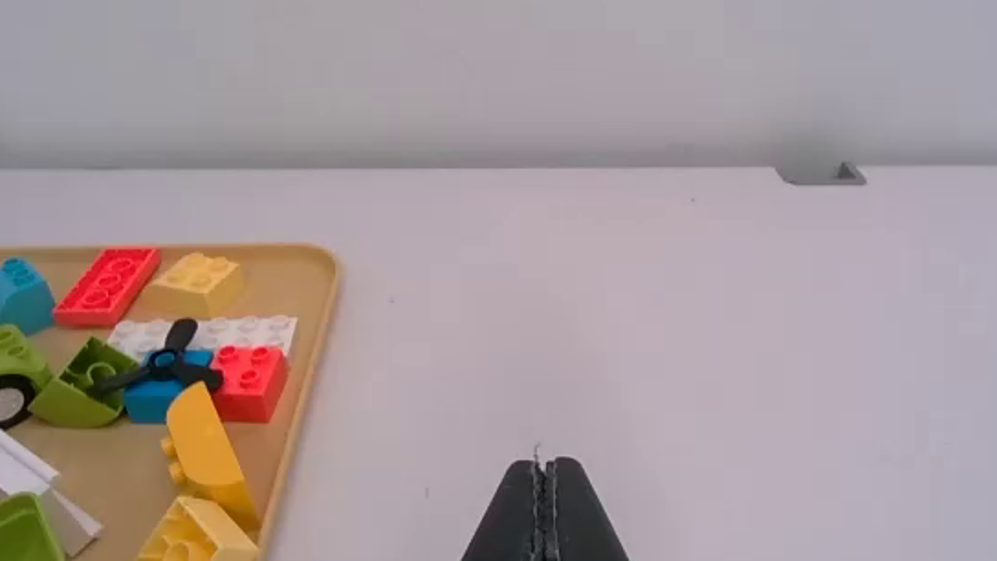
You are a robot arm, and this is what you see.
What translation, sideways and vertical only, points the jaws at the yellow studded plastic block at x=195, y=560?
12.0 cm left, 13.8 cm down
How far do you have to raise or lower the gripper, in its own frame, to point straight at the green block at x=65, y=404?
13.7 cm down
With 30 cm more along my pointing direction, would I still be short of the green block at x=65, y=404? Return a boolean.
false
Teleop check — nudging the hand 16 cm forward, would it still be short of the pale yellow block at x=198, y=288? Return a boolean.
true
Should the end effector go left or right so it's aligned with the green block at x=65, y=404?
left
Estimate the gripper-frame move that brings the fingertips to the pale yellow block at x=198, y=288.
19.0 cm left, 12.8 cm down, 27.9 cm forward
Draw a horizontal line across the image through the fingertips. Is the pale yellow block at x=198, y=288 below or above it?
above
